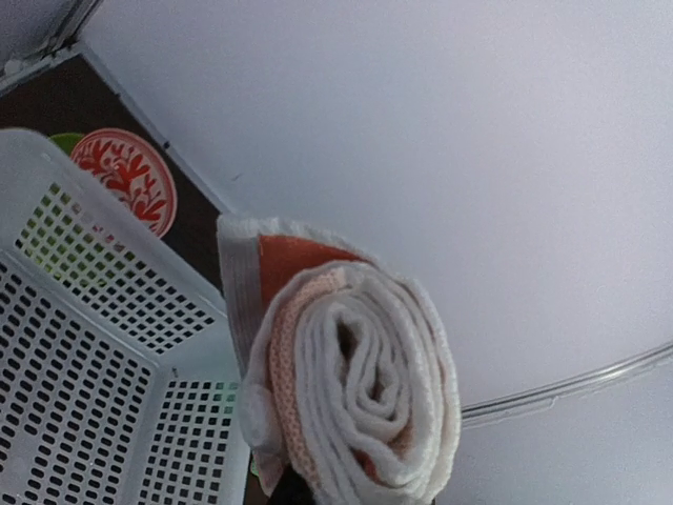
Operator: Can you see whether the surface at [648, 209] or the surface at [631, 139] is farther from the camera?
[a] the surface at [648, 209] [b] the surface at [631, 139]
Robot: [a] the surface at [648, 209]
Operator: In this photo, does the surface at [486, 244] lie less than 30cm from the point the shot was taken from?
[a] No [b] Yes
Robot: [a] No
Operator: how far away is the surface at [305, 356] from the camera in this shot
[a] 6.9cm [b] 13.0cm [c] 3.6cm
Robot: [a] 6.9cm
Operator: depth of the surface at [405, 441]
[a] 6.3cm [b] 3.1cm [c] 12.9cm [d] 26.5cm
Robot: [a] 6.3cm
